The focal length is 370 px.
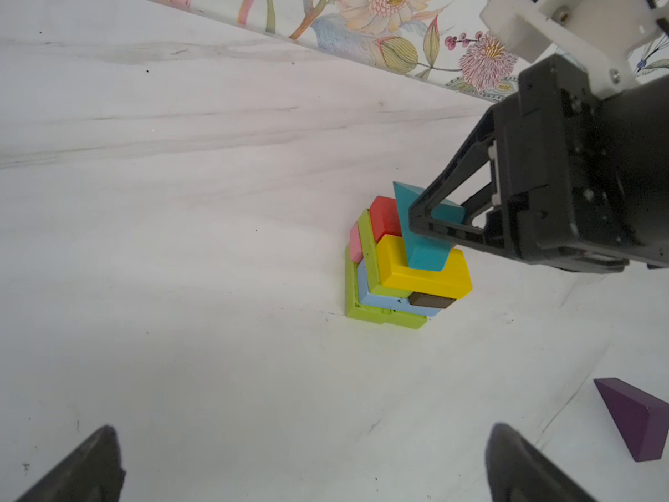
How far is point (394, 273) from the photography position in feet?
0.788

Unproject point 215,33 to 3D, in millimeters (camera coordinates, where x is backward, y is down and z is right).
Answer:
(-419, -239, -141)

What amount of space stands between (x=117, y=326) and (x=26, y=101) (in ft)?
0.664

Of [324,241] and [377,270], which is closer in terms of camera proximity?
[377,270]

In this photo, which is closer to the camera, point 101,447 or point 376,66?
point 101,447

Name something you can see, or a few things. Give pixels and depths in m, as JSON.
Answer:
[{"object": "purple block", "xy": [636, 418], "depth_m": 0.307}, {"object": "red block", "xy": [383, 214], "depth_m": 0.265}, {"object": "tower", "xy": [388, 287], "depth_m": 0.249}, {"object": "yellow block", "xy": [422, 278], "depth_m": 0.246}]

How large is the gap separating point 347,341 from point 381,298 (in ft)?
0.125

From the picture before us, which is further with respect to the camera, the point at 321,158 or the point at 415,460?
the point at 321,158

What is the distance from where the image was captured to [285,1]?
18.68 inches

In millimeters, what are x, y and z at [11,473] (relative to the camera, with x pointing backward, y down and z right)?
(-169, 99, -153)

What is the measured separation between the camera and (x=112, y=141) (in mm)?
288

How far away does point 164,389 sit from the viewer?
21.1cm

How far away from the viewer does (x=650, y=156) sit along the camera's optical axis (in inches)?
5.22

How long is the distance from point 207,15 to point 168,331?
1.388 ft

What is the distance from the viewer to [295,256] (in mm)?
293

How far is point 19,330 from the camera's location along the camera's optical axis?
198mm

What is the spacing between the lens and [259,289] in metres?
0.267

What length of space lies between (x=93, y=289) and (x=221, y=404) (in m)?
0.105
